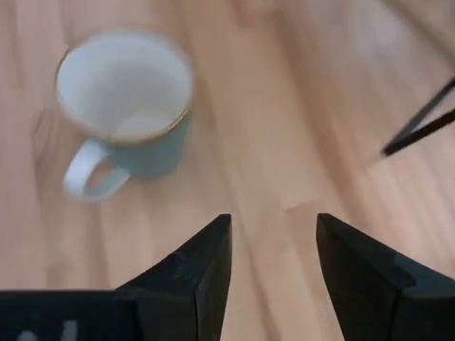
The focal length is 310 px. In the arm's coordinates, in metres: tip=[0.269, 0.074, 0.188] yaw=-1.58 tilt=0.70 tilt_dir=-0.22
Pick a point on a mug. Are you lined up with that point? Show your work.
Mug: pixel (125, 77)
Where the gripper would land, going straight down: (224, 258)
Offset right in the image ≈ -0.090 m
Offset up in the image ≈ 0.130 m
Image right, in the arm's axes = (cos(yaw), sin(yaw)) = (cos(-1.58), sin(-1.58)) = (-0.009, -1.000)
Image up, in the arm's axes = (-sin(yaw), cos(yaw)) = (1.000, -0.009)
Move = offset right × image right + offset up × image up = -0.090 × (-0.009, -1.000) + 0.130 × (1.000, -0.009) = (0.131, 0.089) m
New position = tip + move = (0.269, 0.074) + (0.131, 0.089) = (0.400, 0.163) m
Length of the move = √(0.131² + 0.089²) = 0.158 m
Lined up (within 0.02 m)? 0.158 ≥ 0.02, so no
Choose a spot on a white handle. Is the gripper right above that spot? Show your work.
White handle: pixel (92, 154)
Where the gripper would land, going straight down: (224, 258)
Offset right in the image ≈ -0.104 m
Offset up in the image ≈ 0.062 m
Image right, in the arm's axes = (cos(yaw), sin(yaw)) = (cos(-1.58), sin(-1.58)) = (-0.009, -1.000)
Image up, in the arm's axes = (-sin(yaw), cos(yaw)) = (1.000, -0.009)
Move = offset right × image right + offset up × image up = -0.104 × (-0.009, -1.000) + 0.062 × (1.000, -0.009) = (0.063, 0.103) m
New position = tip + move = (0.269, 0.074) + (0.063, 0.103) = (0.332, 0.177) m
Length of the move = √(0.063² + 0.103²) = 0.121 m
Lined up (within 0.02 m)? 0.121 ≥ 0.02, so no
